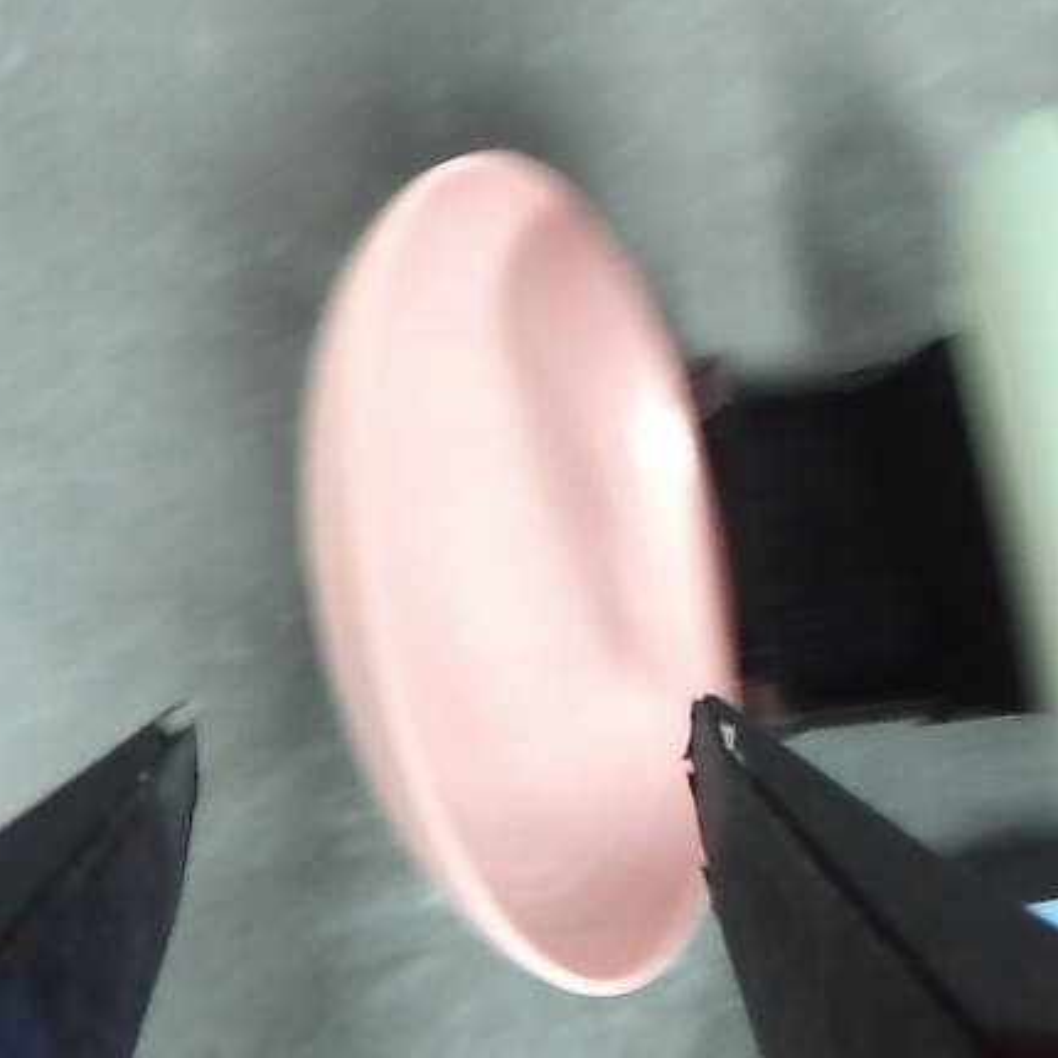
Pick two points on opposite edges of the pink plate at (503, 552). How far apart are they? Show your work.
Actual size ≈ 18.5 cm
Edge pixels: (453, 161), (581, 992)
Size in the image = sqrt((581 - 453)^2 + (992 - 161)^2) = 841 px
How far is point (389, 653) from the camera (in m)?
0.198
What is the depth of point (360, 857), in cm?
35.0
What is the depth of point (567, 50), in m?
0.409
